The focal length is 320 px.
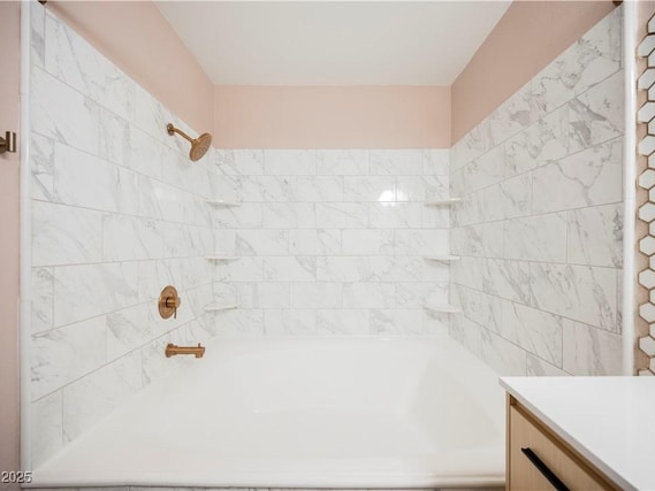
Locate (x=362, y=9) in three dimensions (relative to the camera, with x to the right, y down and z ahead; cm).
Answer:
(17, -114, 153)

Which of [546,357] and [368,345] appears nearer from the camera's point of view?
[546,357]

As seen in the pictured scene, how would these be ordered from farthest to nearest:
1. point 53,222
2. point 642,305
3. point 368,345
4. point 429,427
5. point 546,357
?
point 368,345 → point 429,427 → point 546,357 → point 53,222 → point 642,305

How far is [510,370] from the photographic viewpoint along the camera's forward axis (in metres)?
1.43

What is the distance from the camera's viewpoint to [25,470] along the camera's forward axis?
34.5 inches

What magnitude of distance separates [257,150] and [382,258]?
116 cm

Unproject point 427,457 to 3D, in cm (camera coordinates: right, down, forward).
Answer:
(29, 62, 92)

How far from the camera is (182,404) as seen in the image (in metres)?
1.46

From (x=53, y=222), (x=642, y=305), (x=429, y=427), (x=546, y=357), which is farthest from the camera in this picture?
(x=429, y=427)

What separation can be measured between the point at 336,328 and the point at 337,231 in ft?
2.19

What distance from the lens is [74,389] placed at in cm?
103

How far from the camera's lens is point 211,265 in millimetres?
2170

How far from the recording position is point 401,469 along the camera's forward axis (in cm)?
87

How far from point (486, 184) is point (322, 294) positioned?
1.22 m

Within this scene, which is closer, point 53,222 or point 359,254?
point 53,222

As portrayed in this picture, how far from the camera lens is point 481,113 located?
174cm

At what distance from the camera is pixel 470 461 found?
891 millimetres

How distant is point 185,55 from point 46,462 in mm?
1931

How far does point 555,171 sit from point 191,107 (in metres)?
1.88

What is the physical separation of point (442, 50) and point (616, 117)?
1.22 meters

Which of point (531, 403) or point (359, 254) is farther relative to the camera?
point (359, 254)

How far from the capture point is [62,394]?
987 millimetres

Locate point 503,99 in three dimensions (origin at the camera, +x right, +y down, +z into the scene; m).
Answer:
(0.85, -0.71, 1.52)
